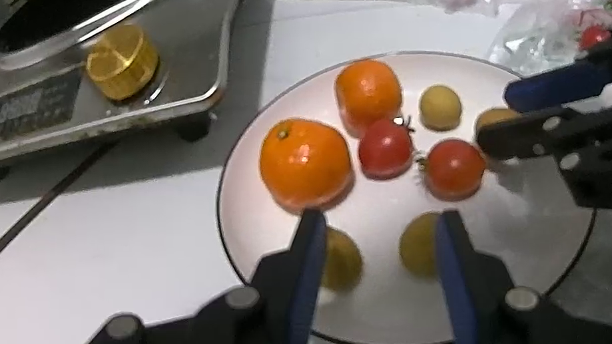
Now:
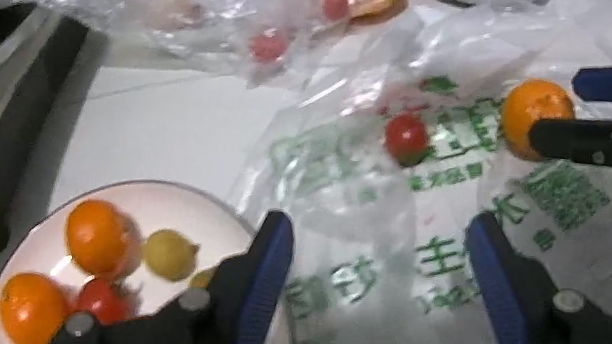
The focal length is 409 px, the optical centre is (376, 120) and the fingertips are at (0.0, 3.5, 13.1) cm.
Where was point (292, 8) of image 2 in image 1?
out of view
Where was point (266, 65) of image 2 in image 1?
out of view
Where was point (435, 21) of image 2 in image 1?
out of view
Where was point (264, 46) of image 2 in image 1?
out of view
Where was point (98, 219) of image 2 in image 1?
[379, 72]
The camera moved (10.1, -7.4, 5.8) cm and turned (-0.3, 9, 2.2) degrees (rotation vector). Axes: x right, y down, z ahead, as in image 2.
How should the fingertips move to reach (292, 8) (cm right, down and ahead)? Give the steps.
Same point in image 1: out of view, so can't triangulate
Depth by eye ≈ 30.3 cm
Right of the camera ≈ -6.5 cm
Down from the camera ≈ -8.7 cm
From the fingertips = (right, down, depth) - fingertips = (-6.5, -8.7, 30.3) - (0.0, 3.5, 13.1) = (-6.5, -12.2, 17.2) cm
If I closed now, would that point be between the fingertips? no
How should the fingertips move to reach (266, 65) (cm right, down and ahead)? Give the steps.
Same point in image 1: out of view, so can't triangulate
Depth by eye ≈ 30.6 cm
Right of the camera ≈ -8.5 cm
Down from the camera ≈ -4.2 cm
From the fingertips = (right, down, depth) - fingertips = (-8.5, -4.2, 30.6) - (0.0, 3.5, 13.1) = (-8.5, -7.7, 17.5) cm
If I closed now, would that point be between the fingertips? no
